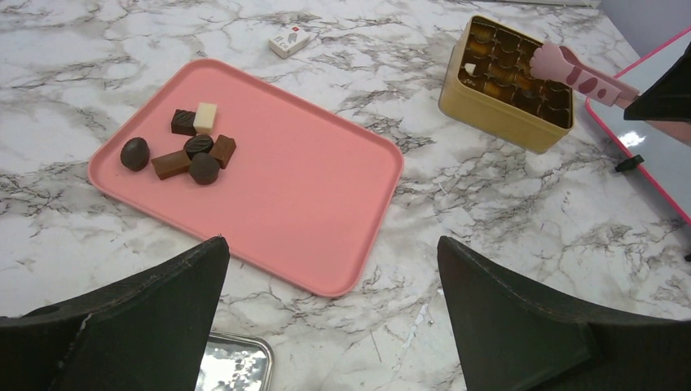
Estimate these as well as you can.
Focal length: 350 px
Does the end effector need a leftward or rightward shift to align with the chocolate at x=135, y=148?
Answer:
left
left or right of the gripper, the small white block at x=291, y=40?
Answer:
left
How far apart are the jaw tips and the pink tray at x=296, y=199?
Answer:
approximately 0.26 m
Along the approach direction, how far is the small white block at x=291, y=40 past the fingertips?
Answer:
approximately 0.42 m
